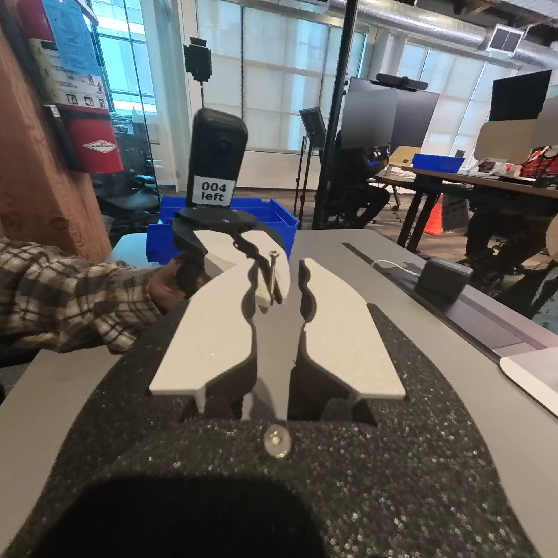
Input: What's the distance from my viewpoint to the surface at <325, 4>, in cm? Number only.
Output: 320.8
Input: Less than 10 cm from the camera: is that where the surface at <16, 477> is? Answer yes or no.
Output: No
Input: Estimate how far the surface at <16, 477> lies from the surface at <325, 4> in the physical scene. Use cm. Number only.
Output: 501.7
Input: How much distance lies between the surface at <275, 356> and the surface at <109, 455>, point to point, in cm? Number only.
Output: 26.9
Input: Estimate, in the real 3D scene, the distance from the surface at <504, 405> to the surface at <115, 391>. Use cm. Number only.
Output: 39.1
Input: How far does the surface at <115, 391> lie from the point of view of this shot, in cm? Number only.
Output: 6.2
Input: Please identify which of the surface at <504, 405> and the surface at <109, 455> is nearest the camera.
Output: surface at <109, 455>
